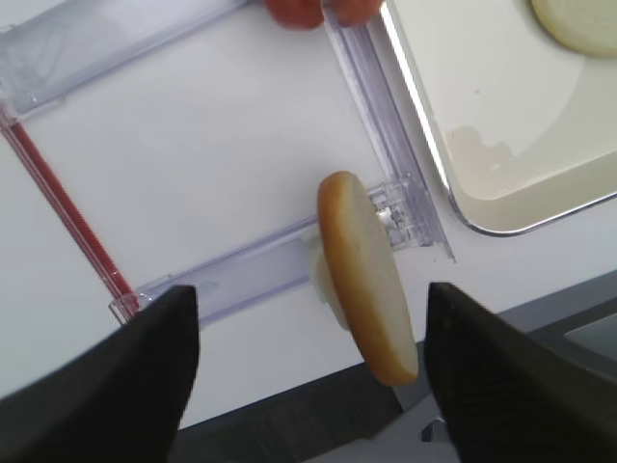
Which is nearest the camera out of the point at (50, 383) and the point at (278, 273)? the point at (50, 383)
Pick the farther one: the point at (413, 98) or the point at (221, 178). the point at (221, 178)
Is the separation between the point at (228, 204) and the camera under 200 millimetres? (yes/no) no
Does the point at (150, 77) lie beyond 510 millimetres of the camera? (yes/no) no
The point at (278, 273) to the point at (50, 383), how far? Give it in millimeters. ~193 millimetres
